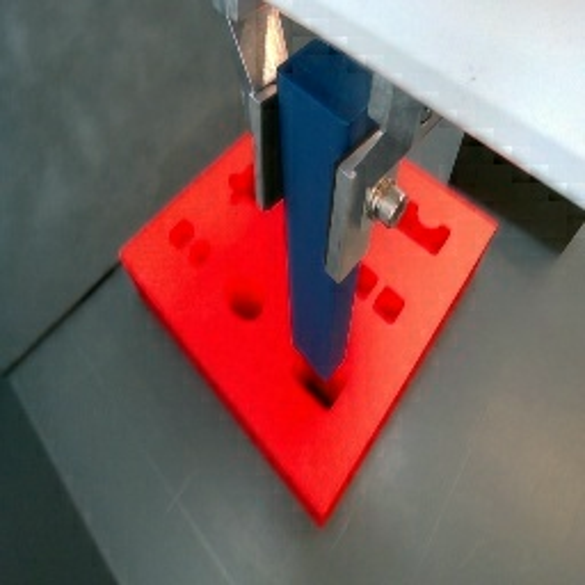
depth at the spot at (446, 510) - 26 cm
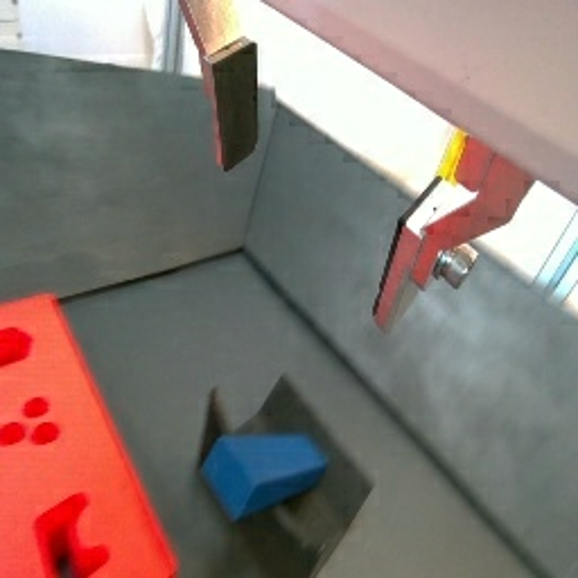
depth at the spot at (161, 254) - 47 cm
